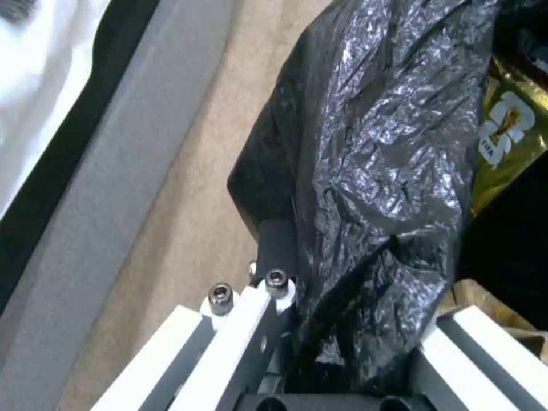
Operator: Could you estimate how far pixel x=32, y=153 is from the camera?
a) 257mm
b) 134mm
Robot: a
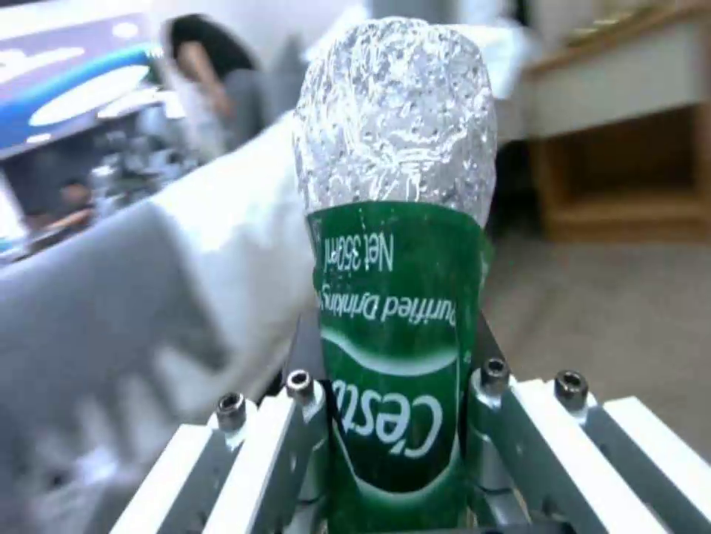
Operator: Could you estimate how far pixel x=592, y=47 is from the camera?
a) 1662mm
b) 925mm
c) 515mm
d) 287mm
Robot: b
